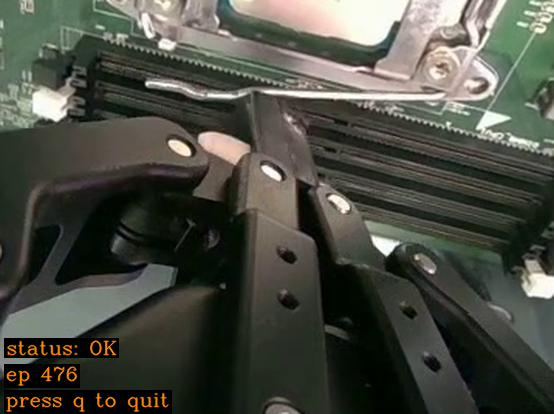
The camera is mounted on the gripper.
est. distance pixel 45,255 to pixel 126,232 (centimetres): 1.7
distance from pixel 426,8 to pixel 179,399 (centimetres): 10.7
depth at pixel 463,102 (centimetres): 16.6
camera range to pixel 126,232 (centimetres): 10.5
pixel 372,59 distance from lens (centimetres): 15.4
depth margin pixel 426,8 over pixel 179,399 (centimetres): 7.0
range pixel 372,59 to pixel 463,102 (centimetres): 3.0
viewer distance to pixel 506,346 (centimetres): 10.9
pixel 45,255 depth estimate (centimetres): 9.1
